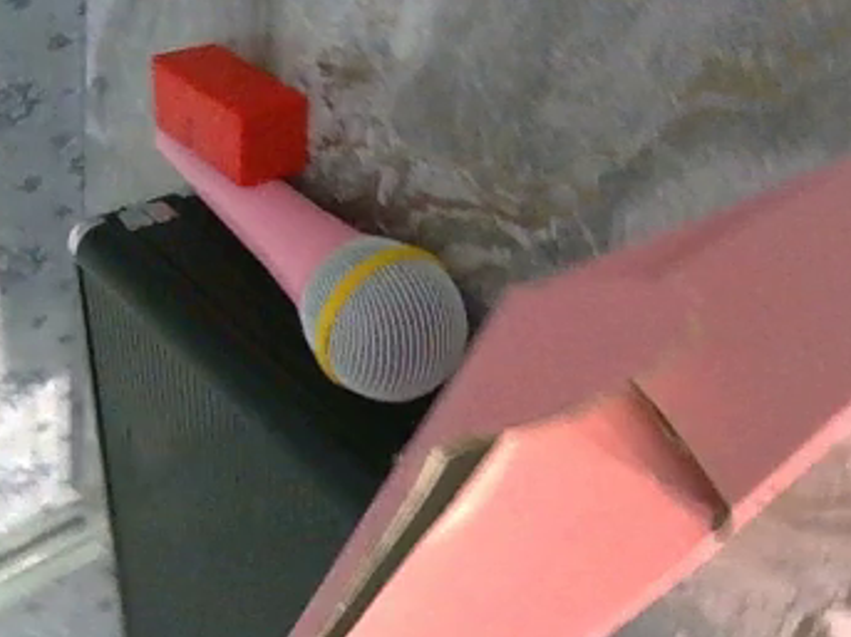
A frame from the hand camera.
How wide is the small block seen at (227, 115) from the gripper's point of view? ~39 millimetres.
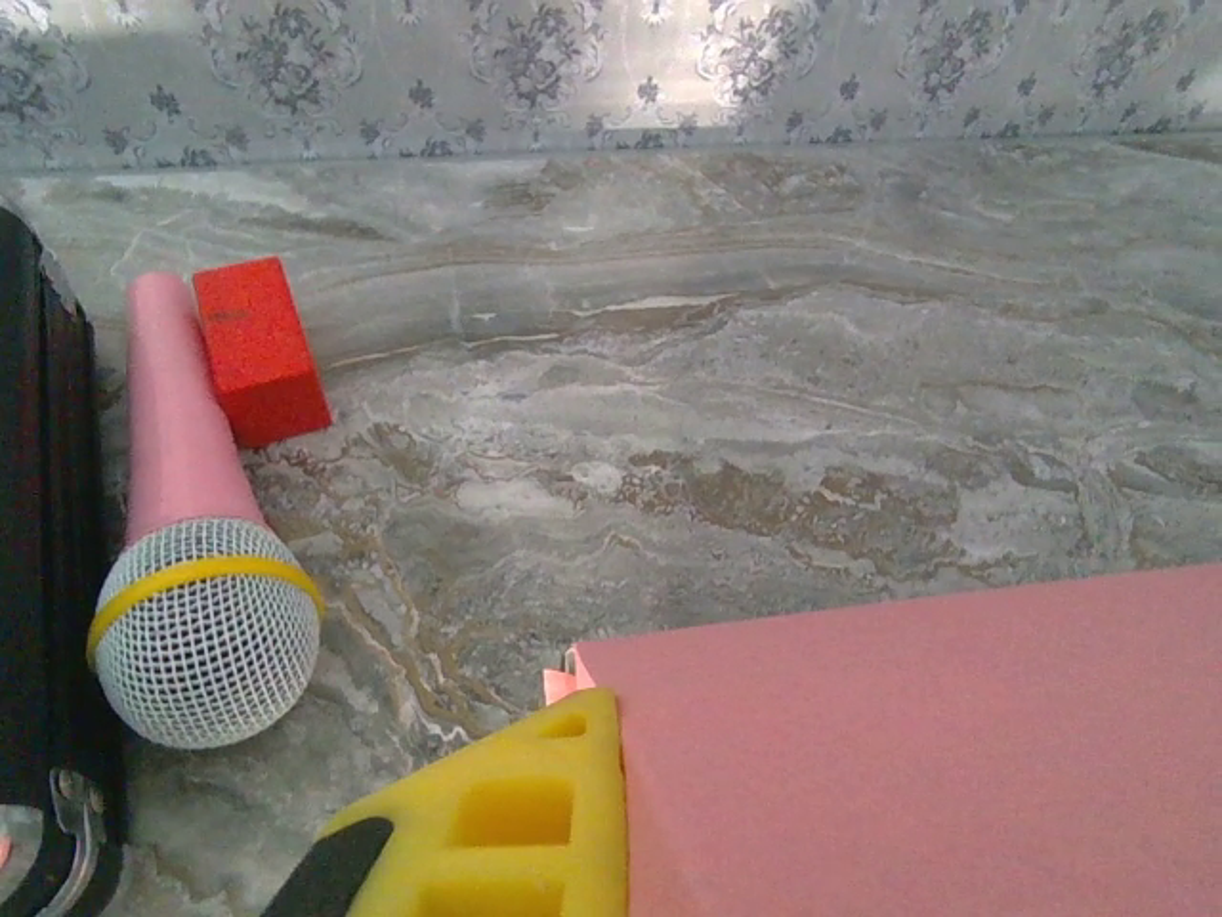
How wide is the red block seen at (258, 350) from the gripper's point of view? ~31 millimetres.
